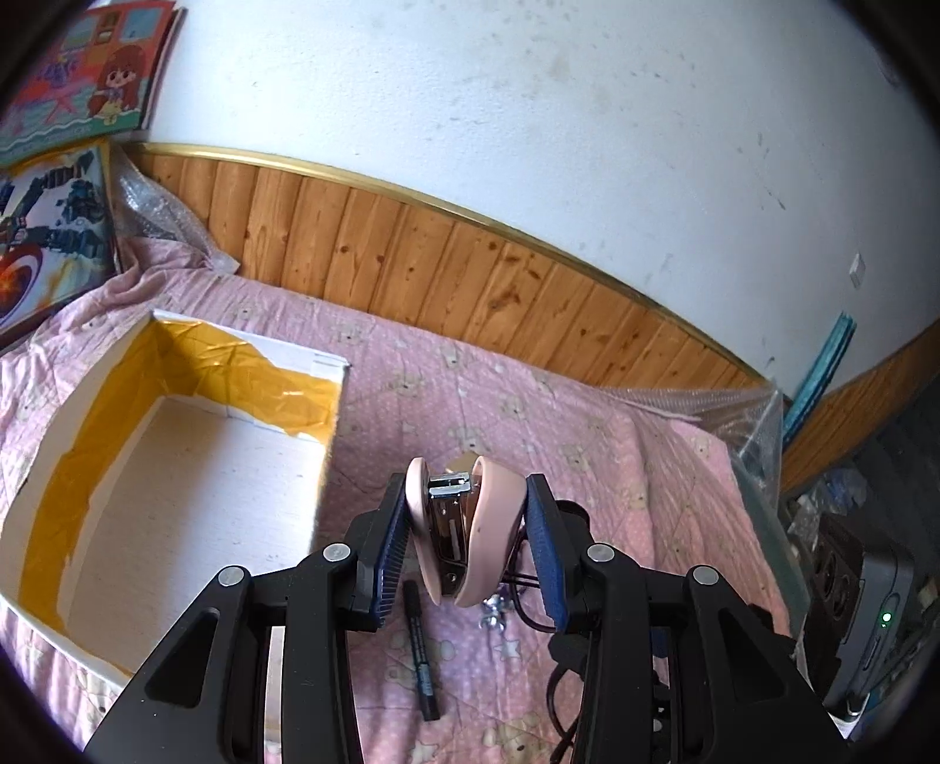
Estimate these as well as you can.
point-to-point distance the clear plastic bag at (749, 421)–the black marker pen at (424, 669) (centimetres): 102.0
